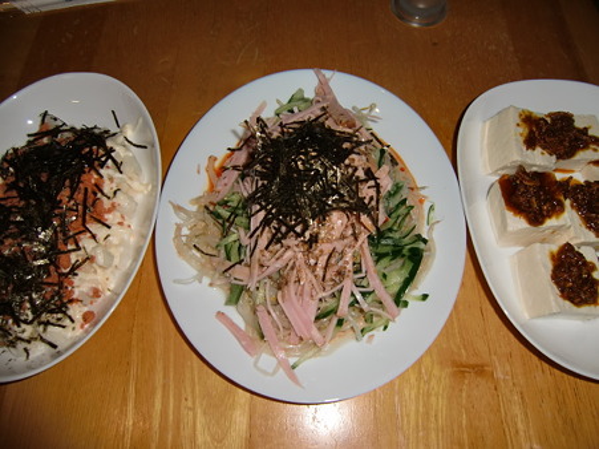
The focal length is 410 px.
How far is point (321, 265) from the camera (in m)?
0.317
